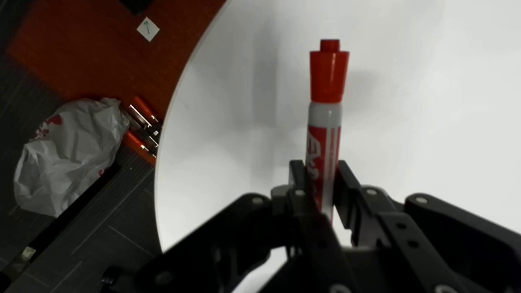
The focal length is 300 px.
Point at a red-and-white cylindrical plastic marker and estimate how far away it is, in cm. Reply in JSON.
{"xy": [328, 59], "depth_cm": 13.0}
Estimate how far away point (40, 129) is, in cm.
84.6
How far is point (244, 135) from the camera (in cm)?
25.0
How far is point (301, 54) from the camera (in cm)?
22.6
